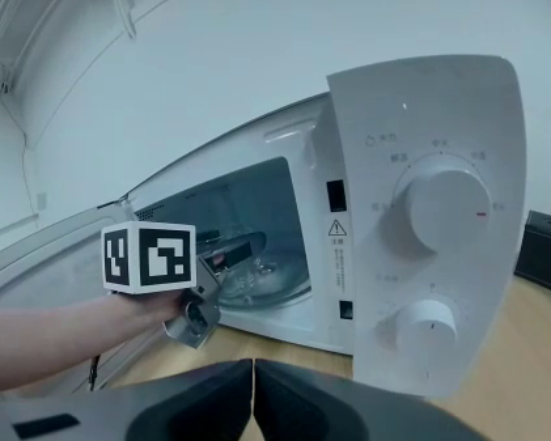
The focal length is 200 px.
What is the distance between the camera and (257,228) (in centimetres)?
52.4

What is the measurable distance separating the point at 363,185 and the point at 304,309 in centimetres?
19.4

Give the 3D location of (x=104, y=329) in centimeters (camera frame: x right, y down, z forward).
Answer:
(-16.9, 9.9, 13.2)

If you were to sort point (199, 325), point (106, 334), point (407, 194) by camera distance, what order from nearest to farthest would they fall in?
1. point (407, 194)
2. point (106, 334)
3. point (199, 325)

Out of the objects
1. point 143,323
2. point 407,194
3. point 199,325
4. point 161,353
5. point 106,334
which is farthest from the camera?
point 161,353

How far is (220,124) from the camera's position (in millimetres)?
177

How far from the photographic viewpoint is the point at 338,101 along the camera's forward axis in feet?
0.32

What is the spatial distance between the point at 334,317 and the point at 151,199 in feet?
0.91

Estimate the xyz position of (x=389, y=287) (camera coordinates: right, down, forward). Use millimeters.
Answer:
(72, 39, 111)

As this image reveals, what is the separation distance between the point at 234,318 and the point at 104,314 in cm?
17.9

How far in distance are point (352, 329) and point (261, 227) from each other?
37.5 centimetres

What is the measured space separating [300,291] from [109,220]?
32.4cm

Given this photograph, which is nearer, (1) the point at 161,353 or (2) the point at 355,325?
(2) the point at 355,325

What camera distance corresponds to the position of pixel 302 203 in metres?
0.16

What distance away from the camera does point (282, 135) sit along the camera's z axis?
0.487ft

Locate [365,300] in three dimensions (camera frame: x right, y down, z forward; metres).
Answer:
(0.064, 0.052, 0.124)

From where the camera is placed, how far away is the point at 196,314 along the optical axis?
212 mm

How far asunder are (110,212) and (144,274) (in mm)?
197

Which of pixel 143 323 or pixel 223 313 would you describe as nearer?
pixel 143 323

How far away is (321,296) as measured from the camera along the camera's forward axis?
0.589 feet

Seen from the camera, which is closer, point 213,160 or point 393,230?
point 393,230

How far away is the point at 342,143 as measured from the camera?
10.5 cm

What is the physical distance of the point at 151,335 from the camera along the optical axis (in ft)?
0.92
